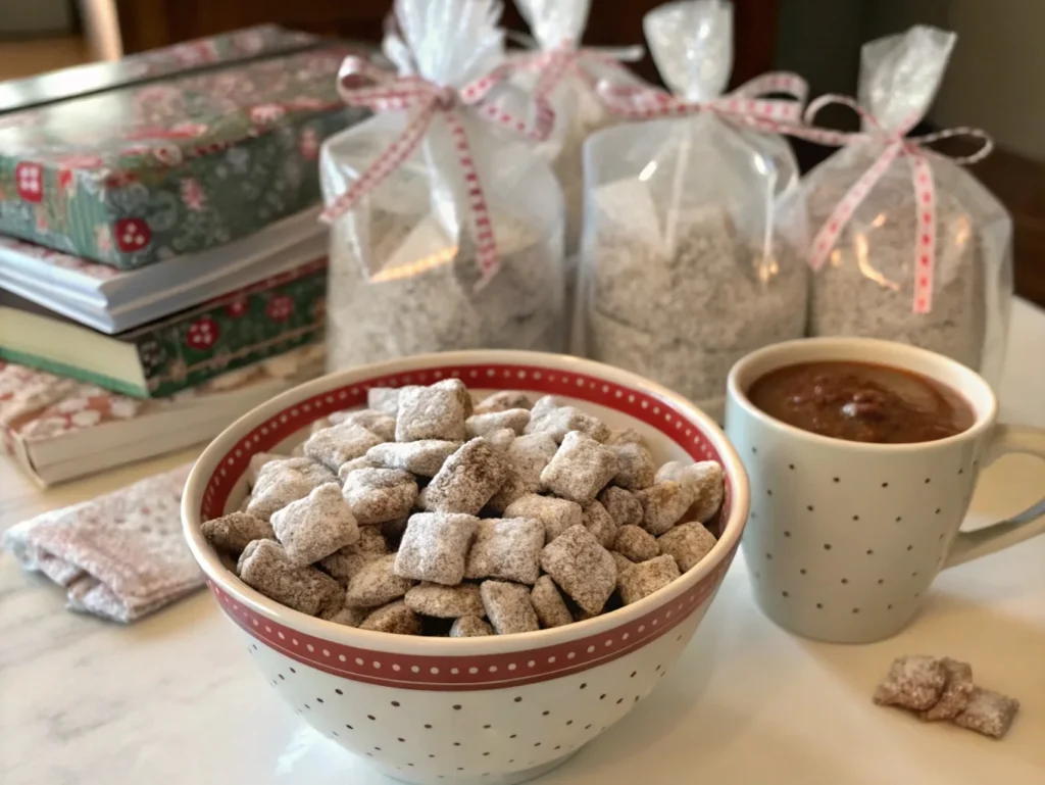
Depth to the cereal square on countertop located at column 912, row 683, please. roughly 522 millimetres
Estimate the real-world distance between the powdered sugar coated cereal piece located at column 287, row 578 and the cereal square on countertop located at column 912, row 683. roughly 218 millimetres
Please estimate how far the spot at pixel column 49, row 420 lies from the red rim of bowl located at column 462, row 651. roughly 308 millimetres
